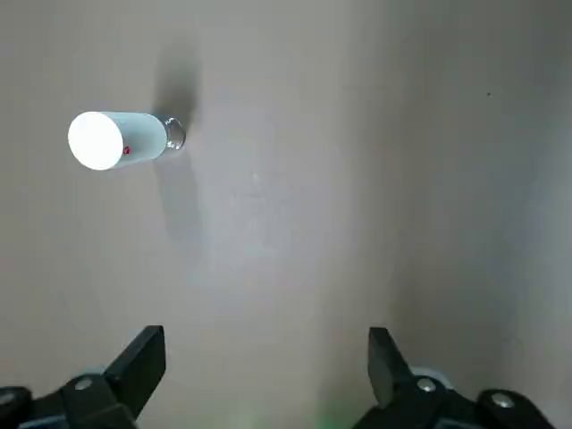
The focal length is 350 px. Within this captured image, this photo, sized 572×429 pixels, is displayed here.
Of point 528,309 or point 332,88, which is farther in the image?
point 528,309

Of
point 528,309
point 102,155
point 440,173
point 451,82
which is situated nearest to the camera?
point 102,155

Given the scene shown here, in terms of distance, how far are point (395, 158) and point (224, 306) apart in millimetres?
365

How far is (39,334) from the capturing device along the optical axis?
631mm

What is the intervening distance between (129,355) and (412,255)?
1.633ft

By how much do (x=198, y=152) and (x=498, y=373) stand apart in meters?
0.621

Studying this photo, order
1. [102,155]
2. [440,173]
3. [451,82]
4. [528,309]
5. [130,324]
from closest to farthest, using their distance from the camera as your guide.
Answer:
[102,155] → [451,82] → [440,173] → [528,309] → [130,324]

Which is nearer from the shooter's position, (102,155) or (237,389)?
(102,155)

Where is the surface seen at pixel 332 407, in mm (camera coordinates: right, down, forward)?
(82, 345, 633)

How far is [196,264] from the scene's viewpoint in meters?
0.574

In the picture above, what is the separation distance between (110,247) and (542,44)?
702 mm

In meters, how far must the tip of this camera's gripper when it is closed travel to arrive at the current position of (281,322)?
0.454

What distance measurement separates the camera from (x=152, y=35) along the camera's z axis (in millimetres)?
483

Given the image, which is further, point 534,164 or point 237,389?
point 237,389

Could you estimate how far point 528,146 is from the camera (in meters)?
0.490

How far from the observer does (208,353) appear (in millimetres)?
619

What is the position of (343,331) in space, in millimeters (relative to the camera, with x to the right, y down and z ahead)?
(95, 190, 590)

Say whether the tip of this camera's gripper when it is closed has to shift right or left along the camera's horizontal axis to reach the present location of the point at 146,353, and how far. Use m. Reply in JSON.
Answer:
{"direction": "left", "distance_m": 0.042}

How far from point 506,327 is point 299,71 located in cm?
52.5

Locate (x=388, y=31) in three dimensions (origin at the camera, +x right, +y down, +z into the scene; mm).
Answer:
(135, -253, 463)

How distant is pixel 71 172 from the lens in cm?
54.5

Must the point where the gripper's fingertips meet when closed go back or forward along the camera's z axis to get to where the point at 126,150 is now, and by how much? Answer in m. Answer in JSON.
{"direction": "forward", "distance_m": 0.205}

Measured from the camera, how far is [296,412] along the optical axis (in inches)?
25.22

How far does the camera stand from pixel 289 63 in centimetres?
48.2

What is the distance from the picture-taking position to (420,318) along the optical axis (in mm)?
574

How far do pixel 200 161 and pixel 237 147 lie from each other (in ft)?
0.201

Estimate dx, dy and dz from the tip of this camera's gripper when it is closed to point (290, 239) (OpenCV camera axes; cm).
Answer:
(1.4, -2.0, 39.5)
